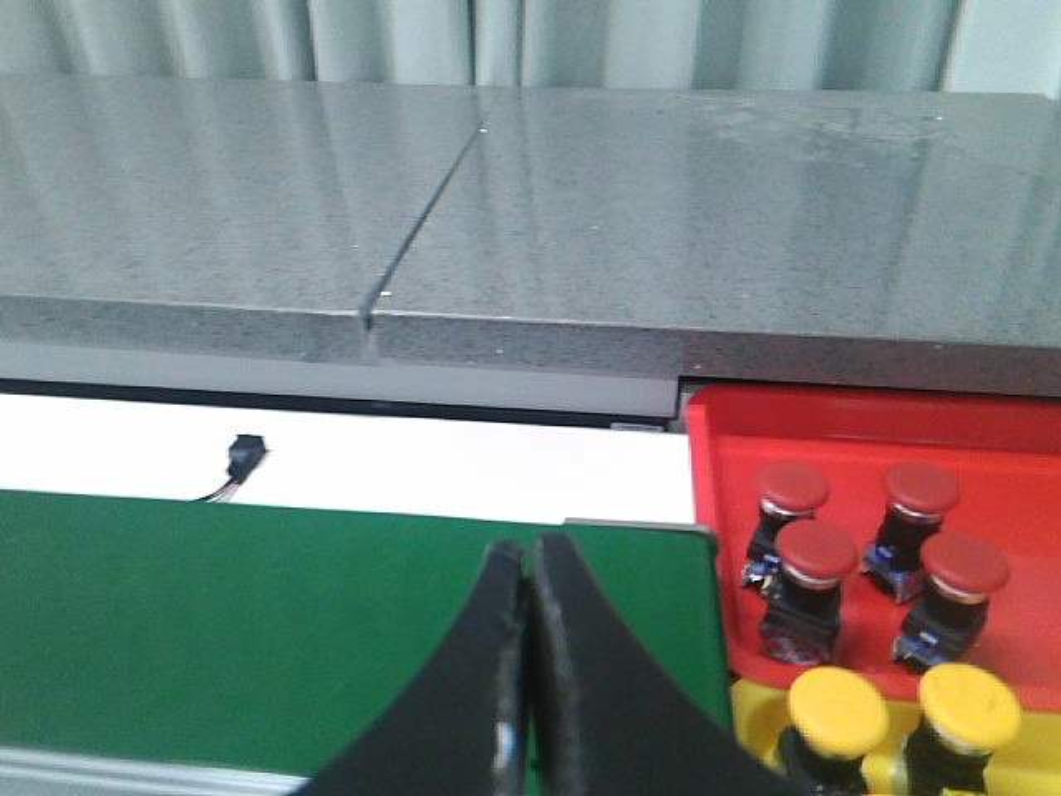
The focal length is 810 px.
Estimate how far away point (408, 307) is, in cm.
57.5
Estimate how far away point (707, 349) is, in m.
0.552
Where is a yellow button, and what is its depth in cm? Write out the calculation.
Location: (838, 712)
Edges: (801, 735), (874, 687)
Apparent size = √((874 − 801)² + (735 − 687)²) = 87 px
Physical size ≈ 3.7 cm
Depth = focal length × physical size / apparent size = 810 × 3.7 / 87 = 34.4 cm
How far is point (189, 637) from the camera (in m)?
0.373
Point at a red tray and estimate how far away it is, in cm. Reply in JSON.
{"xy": [1000, 443], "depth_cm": 57.0}
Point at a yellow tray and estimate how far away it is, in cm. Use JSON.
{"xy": [1022, 770], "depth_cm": 38.1}
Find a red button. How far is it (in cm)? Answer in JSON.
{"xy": [967, 563], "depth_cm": 38.6}
